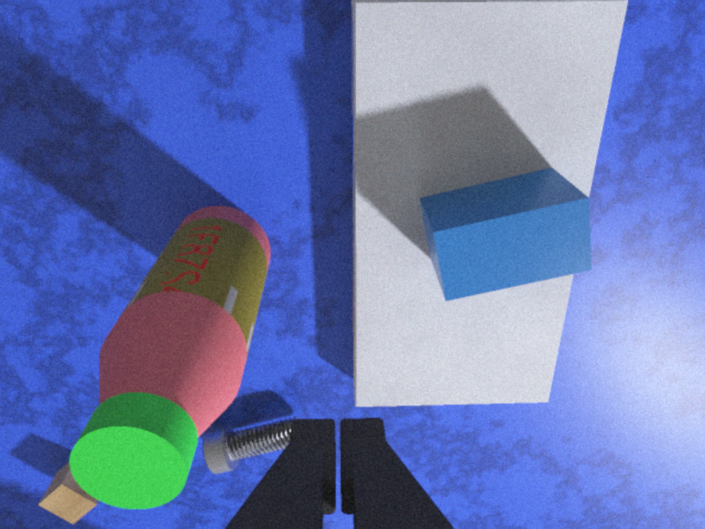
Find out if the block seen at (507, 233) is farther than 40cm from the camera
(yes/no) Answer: No.
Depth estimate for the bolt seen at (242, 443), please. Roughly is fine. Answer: Approx. 30cm.
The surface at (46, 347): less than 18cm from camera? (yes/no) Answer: No.
